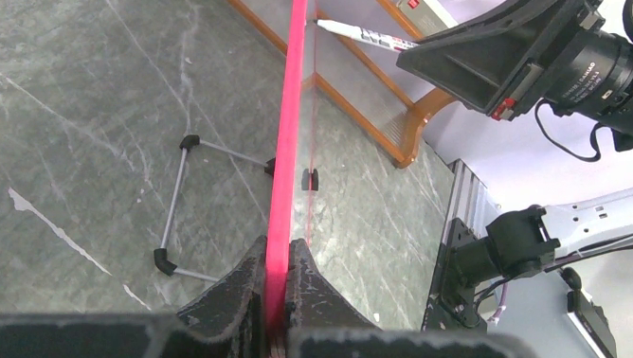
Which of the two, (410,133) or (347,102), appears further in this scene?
(410,133)

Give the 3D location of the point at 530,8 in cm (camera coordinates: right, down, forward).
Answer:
(14.6, -11.7, 29.0)

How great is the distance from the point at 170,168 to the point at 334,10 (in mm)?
413

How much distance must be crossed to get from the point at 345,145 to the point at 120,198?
35.2 cm

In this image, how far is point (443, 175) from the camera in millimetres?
793

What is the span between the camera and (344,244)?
0.519m

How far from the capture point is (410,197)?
677 millimetres

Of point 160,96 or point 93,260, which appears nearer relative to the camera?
point 93,260

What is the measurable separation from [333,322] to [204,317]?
0.025 m

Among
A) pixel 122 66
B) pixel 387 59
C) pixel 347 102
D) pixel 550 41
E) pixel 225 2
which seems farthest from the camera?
pixel 387 59

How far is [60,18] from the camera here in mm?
399

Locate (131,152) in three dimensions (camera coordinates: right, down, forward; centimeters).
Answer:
(-17.7, -2.6, 38.2)

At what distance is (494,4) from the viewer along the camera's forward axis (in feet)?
2.215

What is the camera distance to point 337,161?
59.3 centimetres

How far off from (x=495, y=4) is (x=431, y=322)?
50.6 cm

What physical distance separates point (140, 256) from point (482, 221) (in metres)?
0.664

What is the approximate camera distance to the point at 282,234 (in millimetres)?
114

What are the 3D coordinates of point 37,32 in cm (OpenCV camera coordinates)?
(-26.2, -13.8, 37.5)

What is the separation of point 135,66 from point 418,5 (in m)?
0.384

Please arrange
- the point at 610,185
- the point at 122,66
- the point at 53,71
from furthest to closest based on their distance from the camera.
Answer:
the point at 610,185 → the point at 122,66 → the point at 53,71

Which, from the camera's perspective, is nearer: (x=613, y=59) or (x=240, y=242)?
(x=613, y=59)

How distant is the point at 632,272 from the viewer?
0.898 m

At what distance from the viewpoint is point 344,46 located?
714 millimetres
